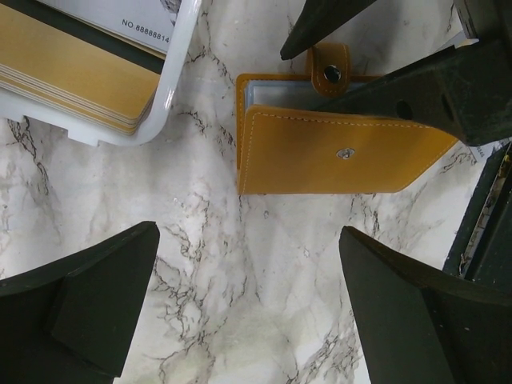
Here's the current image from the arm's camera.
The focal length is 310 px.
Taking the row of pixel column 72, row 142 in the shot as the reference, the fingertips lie below it.
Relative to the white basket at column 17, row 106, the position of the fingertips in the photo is lower.
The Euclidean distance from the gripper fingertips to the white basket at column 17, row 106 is 120 millimetres.
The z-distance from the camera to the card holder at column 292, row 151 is 157 millimetres.
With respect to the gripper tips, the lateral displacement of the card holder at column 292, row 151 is 24 millimetres right.
